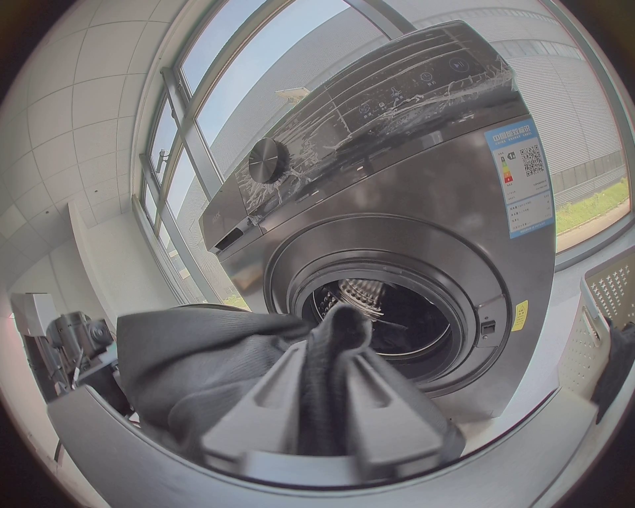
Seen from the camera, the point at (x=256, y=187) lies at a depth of 23 centimetres.
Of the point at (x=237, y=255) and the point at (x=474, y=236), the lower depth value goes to the point at (x=474, y=236).
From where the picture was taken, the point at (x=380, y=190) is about 16 centimetres away.
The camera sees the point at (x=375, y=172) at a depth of 16 centimetres.
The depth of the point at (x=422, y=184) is 14 centimetres.
